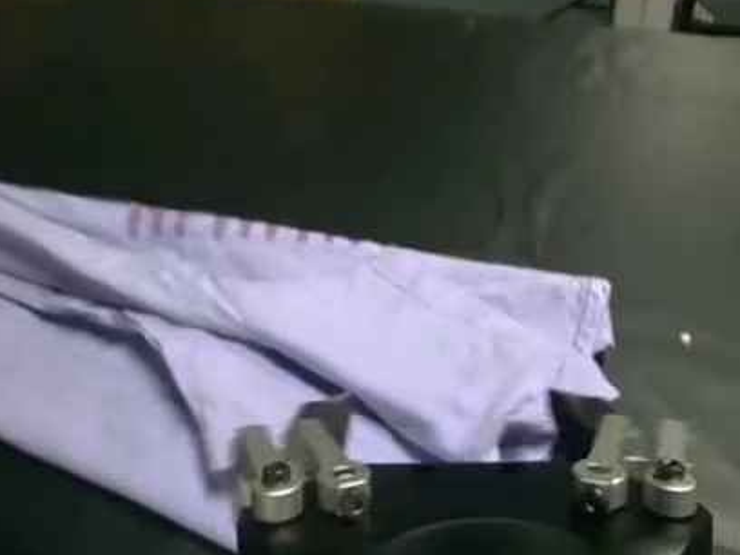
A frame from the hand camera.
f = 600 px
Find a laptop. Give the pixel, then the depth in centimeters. no laptop visible
Please compute the straight-line distance between the spot at (51, 532) and the shirt @ (205, 321). 11.3 cm
What's the distance to the spot at (271, 196) from the camera position? 43.3 cm
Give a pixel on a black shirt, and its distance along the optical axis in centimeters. no black shirt in view
How far is the spot at (13, 229) located from the spot at (555, 22)? 50.2 cm
